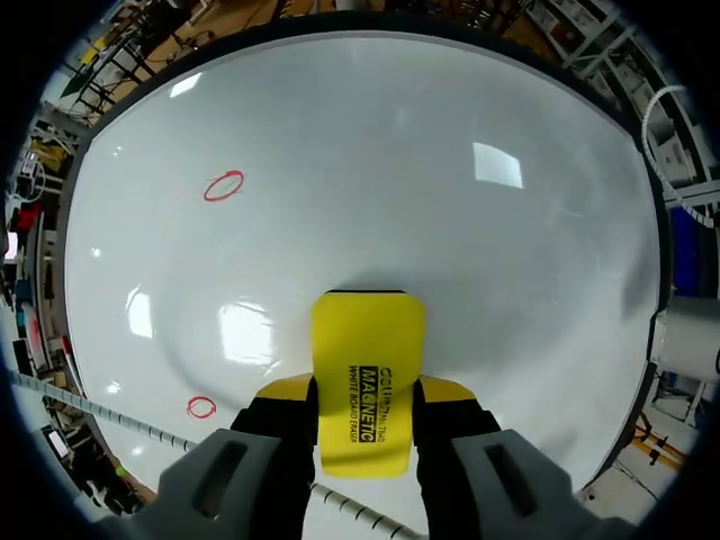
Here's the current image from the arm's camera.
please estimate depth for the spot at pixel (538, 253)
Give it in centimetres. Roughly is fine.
~13 cm
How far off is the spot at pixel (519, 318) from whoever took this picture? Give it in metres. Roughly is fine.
~0.13 m
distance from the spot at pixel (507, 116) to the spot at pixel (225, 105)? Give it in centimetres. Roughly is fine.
~22 cm
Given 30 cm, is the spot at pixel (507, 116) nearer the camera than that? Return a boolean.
True
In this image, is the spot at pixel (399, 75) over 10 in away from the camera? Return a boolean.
False
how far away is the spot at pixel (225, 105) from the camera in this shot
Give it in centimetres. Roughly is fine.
~12 cm
